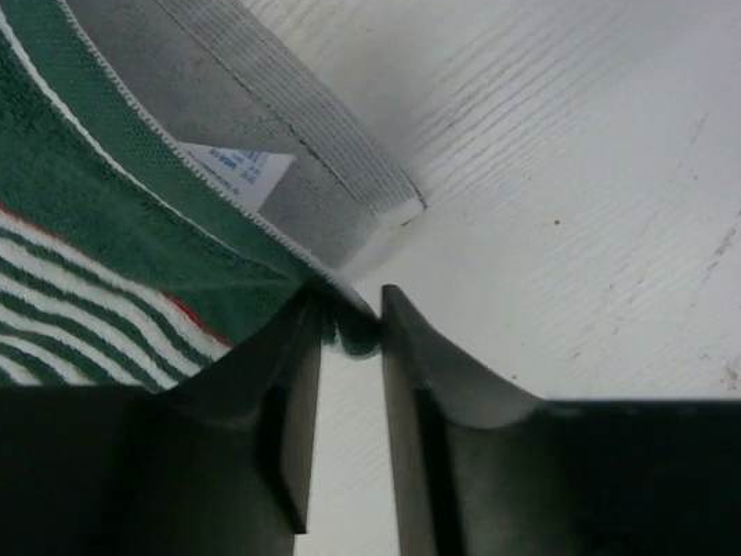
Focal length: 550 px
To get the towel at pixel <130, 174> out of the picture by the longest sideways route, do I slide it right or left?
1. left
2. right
2

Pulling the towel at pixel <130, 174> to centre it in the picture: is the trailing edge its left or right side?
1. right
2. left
2

